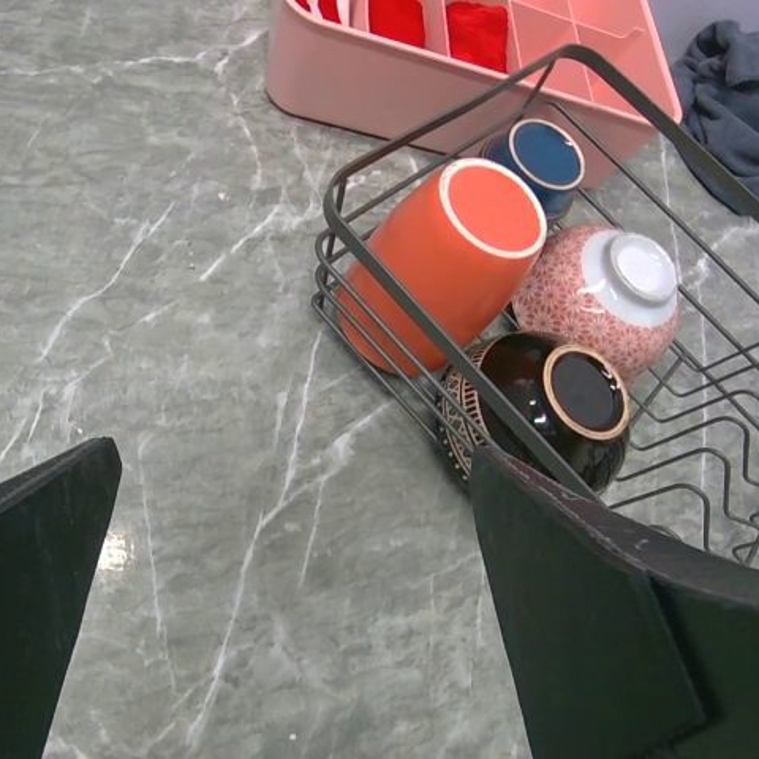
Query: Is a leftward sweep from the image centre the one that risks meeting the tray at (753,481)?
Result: no
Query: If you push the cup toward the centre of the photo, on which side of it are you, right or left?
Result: right
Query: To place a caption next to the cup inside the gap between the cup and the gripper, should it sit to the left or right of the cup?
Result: left
